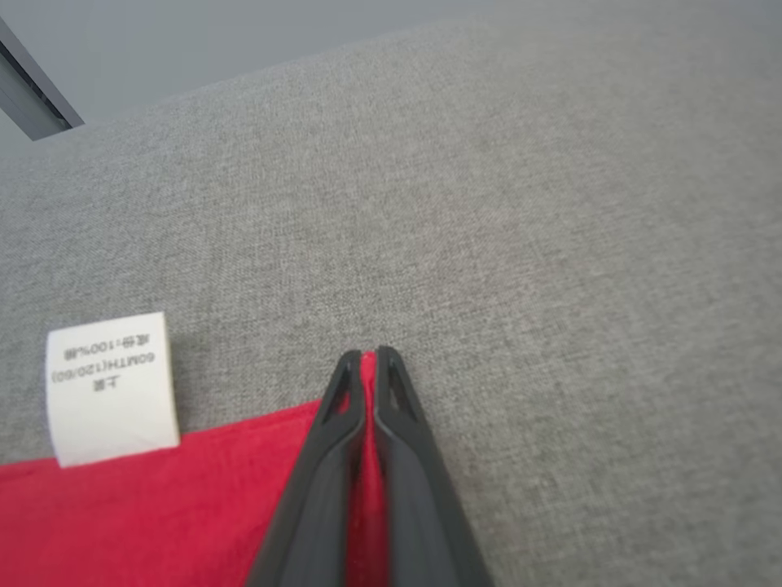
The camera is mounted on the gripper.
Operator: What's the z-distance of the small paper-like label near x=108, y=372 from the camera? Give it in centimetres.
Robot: 8.5 centimetres
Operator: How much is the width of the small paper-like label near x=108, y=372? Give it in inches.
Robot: 1.0 inches
